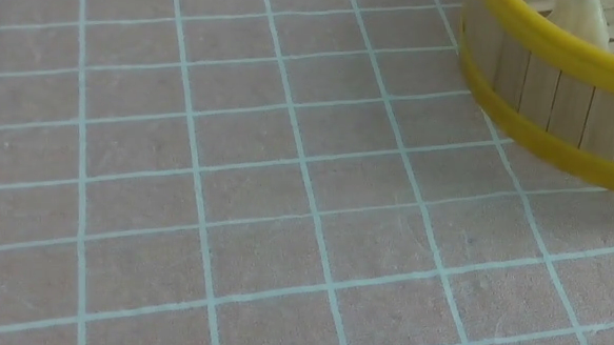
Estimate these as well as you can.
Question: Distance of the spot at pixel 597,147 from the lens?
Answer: 0.433 m.

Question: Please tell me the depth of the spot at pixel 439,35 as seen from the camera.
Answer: 0.533 m.

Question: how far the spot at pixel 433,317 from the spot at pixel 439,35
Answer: 0.204 m.

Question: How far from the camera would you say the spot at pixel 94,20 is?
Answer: 0.531 m.

